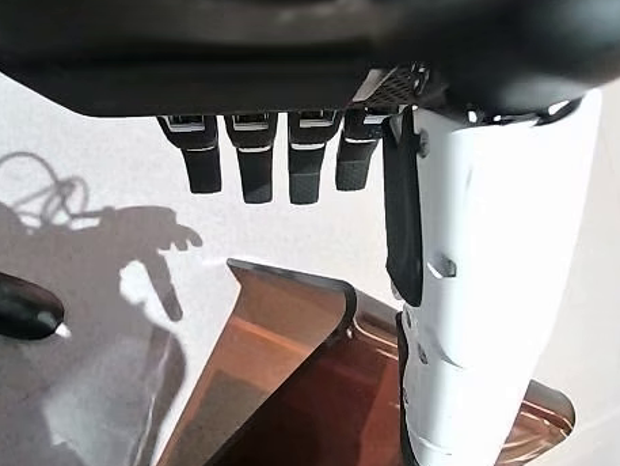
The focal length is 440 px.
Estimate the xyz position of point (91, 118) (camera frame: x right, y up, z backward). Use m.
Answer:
(-0.270, 0.141, -0.522)

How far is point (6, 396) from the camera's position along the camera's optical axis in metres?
0.45

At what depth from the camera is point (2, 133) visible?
1.536 ft

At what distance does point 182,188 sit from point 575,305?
87.5 cm

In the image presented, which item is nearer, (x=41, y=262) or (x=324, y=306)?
(x=324, y=306)

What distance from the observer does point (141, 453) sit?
52.3 cm

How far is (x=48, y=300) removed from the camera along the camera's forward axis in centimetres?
46.3

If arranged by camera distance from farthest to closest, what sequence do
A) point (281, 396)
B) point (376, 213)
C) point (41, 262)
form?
1. point (376, 213)
2. point (41, 262)
3. point (281, 396)

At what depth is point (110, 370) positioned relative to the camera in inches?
20.18

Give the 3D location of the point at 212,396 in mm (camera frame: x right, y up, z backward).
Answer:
(-131, -218, -578)

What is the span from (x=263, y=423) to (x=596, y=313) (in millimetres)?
951

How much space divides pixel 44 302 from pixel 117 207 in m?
0.14

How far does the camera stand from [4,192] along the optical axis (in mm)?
466

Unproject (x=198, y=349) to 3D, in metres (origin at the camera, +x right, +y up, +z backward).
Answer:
(-0.148, -0.156, -0.573)

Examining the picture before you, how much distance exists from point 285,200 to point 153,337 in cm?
27.1

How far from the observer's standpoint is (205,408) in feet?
1.87

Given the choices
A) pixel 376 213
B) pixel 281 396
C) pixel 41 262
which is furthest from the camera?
pixel 376 213

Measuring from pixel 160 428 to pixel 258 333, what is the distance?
173mm

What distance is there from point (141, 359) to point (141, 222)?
172 mm

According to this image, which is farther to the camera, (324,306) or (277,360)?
(277,360)

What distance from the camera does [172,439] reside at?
0.55m

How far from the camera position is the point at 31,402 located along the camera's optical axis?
466mm
